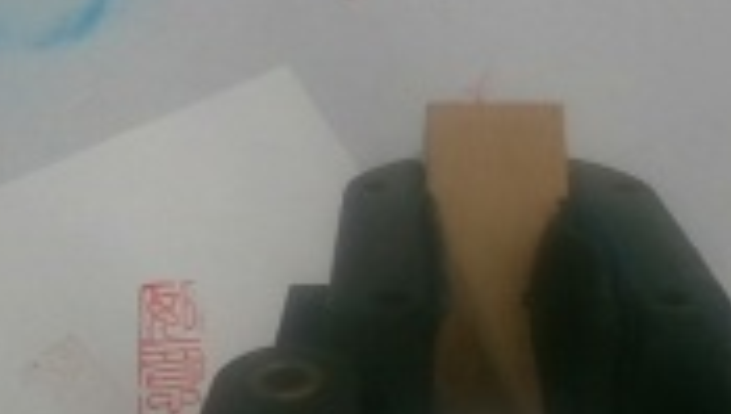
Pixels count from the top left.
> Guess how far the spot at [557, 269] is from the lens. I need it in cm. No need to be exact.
around 10 centimetres
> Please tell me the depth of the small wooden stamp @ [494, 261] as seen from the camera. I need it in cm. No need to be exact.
around 11 centimetres
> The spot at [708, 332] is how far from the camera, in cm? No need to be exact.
around 8 centimetres
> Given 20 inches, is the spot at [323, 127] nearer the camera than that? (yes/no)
yes
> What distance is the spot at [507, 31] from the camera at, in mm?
around 240 millimetres
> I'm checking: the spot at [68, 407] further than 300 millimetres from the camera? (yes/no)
no
